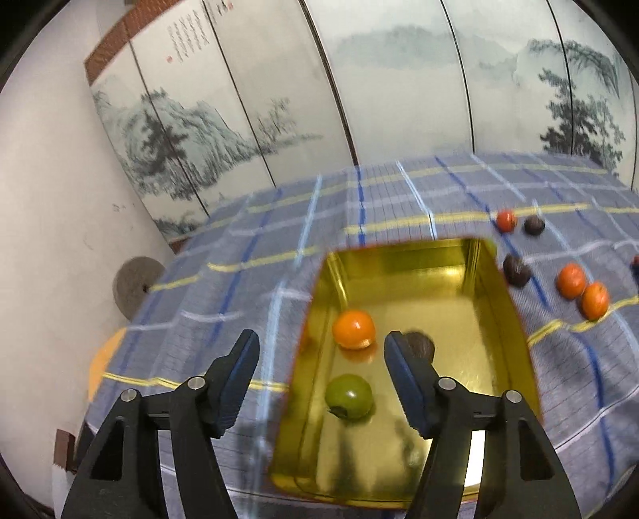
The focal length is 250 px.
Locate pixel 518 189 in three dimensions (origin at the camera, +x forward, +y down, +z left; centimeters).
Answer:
(34.0, -15.7, -38.3)

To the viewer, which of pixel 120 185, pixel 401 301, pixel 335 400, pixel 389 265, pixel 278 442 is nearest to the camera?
pixel 278 442

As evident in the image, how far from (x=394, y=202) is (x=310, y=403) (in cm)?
35.2

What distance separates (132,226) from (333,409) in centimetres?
182.4

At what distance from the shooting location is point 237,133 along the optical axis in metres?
1.033

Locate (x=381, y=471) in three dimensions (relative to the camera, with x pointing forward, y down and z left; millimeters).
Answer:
(131, 149, -45)

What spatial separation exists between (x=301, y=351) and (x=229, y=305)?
0.181 meters

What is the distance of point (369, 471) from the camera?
0.440 ft

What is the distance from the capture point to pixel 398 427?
155 millimetres

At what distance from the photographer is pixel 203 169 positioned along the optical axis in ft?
3.866

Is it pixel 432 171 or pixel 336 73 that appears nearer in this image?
pixel 432 171

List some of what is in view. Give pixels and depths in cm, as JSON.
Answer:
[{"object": "gold tin", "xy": [507, 303], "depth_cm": 16.1}, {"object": "green fruit", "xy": [349, 396], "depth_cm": 16.0}]

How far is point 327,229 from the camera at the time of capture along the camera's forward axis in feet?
1.317

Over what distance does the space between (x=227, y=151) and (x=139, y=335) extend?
3.525 ft

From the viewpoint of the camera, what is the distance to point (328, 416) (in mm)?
179

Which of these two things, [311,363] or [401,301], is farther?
[401,301]

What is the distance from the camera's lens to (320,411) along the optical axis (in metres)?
0.183

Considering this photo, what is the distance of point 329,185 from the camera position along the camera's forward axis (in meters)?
0.554
